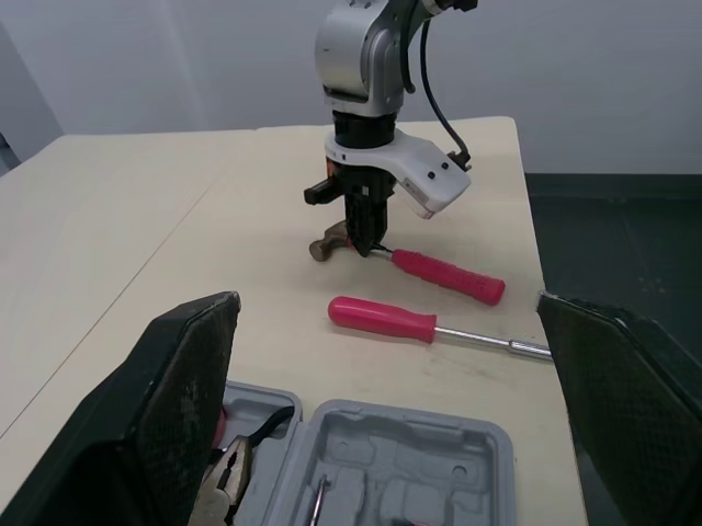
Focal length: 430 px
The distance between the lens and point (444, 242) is 40.7 centimeters.
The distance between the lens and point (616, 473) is 7.2 centimeters.
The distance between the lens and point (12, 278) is 46.2 centimeters.
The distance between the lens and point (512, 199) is 44.3 centimeters.
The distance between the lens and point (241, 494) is 24.4 centimeters.
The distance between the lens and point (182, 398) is 6.8 centimeters.
